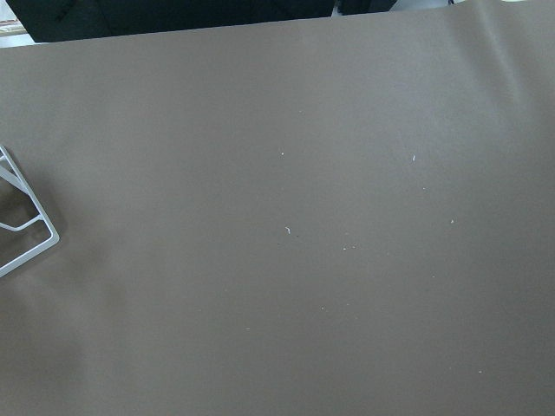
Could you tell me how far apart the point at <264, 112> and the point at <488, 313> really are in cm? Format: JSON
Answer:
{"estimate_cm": 31.5}
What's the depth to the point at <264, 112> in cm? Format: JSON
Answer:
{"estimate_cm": 45.5}
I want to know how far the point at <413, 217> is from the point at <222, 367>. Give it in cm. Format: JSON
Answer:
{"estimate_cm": 24.5}
